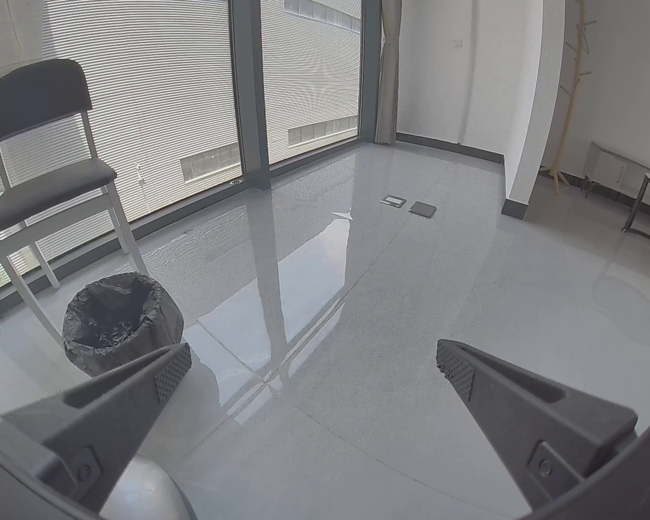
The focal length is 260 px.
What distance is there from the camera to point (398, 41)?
179.9cm

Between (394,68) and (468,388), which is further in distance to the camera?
(394,68)

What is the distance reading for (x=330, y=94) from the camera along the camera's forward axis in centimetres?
184.5

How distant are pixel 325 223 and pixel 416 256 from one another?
0.433 m

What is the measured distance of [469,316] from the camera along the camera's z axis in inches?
29.91

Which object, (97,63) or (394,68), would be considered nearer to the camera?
(97,63)

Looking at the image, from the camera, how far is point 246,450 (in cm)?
47.1

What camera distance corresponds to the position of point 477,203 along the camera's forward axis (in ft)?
4.538

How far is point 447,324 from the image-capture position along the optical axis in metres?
0.738

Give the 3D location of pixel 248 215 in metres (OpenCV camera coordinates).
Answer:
(-0.380, -0.214, 1.227)

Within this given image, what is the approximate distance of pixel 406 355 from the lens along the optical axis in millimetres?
668

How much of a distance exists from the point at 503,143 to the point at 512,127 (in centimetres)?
21.8

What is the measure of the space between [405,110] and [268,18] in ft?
5.635

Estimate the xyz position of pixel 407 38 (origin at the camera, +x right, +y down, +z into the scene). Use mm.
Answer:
(845, -2087, 1868)

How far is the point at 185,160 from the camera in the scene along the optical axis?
1.137m

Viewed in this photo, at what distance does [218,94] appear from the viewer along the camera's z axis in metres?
1.114

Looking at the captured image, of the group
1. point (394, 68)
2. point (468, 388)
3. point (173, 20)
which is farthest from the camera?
point (394, 68)

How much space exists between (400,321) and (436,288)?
203mm

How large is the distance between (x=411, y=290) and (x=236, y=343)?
22.48 inches

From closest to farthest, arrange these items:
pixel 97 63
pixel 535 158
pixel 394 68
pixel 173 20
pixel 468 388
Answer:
pixel 468 388 → pixel 97 63 → pixel 173 20 → pixel 535 158 → pixel 394 68

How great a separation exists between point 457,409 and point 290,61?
75.48 inches

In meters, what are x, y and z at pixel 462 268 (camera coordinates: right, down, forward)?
(0.527, 0.044, 0.938)

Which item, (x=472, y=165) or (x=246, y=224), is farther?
(x=472, y=165)
